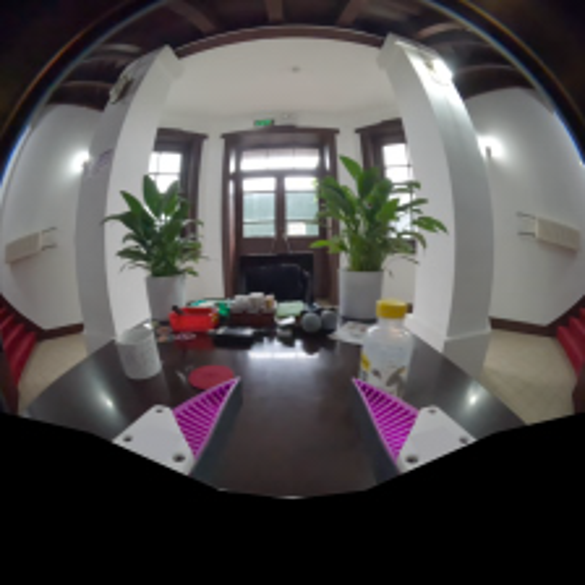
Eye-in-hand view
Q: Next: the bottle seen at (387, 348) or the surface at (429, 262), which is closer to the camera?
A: The bottle seen at (387, 348)
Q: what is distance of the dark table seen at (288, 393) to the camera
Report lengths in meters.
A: Approx. 0.352 m
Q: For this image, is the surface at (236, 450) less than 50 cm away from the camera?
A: Yes
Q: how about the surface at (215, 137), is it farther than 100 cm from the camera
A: Yes
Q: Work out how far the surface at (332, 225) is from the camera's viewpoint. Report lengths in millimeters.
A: Approx. 3494 mm
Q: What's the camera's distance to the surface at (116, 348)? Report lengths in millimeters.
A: Approx. 464 mm
